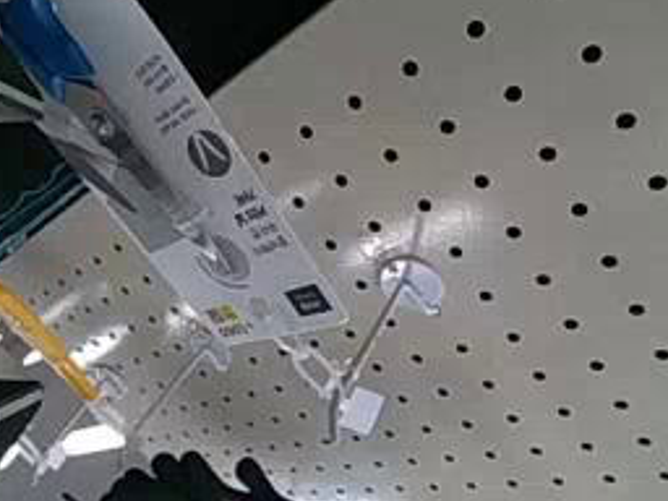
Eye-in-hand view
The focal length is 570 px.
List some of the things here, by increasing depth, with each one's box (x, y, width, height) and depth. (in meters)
- metal pegboard hook: [329, 217, 115, 227]; 0.289 m
- metal pegboard hook: [117, 326, 115, 144]; 0.403 m

